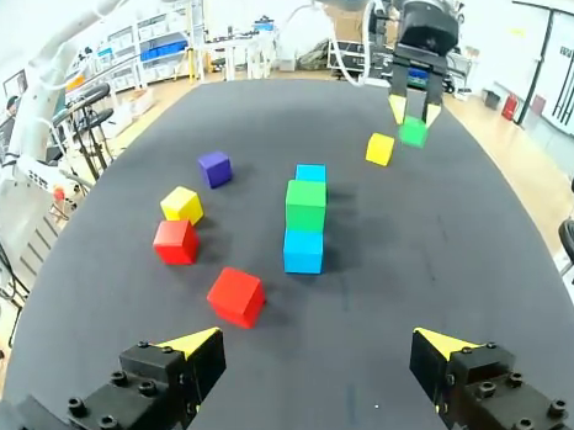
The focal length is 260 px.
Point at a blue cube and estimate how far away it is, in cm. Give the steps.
Pixel: (303, 247)
Endpoints: (283, 251), (321, 253)
Span in the image = √((321 - 283)² + (253 - 251)²) = 38 px
Actual span ≈ 2.9 cm
Depth = focal length × actual span / span in the image = 260 × 2.9 / 38 = 19.8 cm
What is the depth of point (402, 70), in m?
0.28
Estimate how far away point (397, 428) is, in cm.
14.0
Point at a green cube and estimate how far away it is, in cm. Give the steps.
Pixel: (307, 197)
Endpoints: (303, 231), (307, 182)
Span in the image = √((307 - 303)² + (231 - 182)²) = 49 px
Actual span ≈ 3.9 cm
Depth = focal length × actual span / span in the image = 260 × 3.9 / 49 = 20.7 cm
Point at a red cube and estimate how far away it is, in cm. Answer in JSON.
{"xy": [175, 243], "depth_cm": 19.1}
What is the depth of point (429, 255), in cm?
24.2
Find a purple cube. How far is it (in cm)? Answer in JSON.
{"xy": [216, 164], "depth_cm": 26.6}
